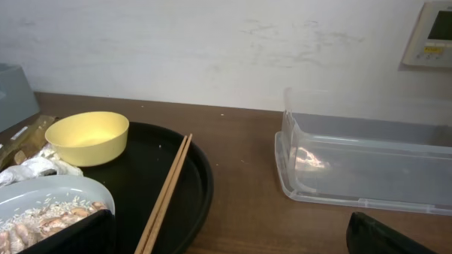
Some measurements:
Would a 10 inches advance of the gripper push its fingertips past the spot where they're even with the wooden chopstick @ column 154, row 232? Write 1 for yes and 0 for no.
=> 1
gripper too close to the wooden chopstick @ column 154, row 232. which way should it move sideways, left or right?
=> right
Holding the gripper in place, does the round black tray @ column 132, row 175 have to shift left to align with it horizontally? Write 1 for yes and 0 for no.
=> 0
